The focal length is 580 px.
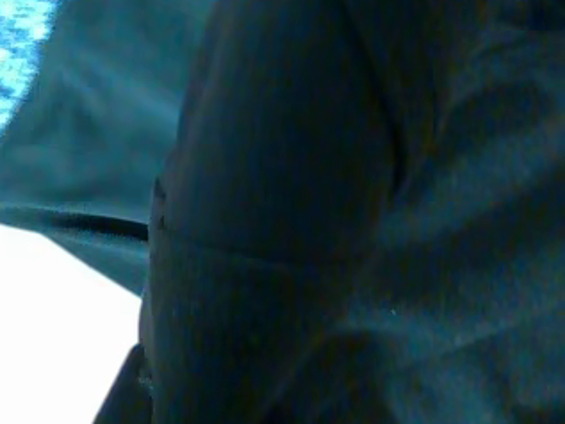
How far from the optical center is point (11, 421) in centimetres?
31.5

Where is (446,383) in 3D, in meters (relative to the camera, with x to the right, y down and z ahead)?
(0.071, 0.075, 0.271)

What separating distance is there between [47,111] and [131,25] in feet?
0.174

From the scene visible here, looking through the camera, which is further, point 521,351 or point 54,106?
point 521,351

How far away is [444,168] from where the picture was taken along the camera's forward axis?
0.232m

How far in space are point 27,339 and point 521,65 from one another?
0.856 feet

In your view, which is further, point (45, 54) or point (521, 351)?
point (521, 351)

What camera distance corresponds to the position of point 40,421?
0.314 meters

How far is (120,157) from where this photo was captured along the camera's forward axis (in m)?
0.235

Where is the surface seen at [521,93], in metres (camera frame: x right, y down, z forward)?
(0.088, -0.045, 0.227)

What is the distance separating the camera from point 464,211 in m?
0.242

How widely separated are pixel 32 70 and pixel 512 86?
0.189 metres

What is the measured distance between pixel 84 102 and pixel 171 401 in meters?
0.182

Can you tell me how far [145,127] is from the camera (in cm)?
22.9

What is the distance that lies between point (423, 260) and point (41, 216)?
166mm

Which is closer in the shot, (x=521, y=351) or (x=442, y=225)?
(x=442, y=225)

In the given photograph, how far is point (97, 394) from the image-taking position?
0.304 meters

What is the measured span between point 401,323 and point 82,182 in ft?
0.479

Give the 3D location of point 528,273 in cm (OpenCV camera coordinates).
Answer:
(9.7, 2.4, 24.8)

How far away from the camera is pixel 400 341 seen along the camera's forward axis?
0.845 ft

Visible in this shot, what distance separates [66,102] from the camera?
231 millimetres
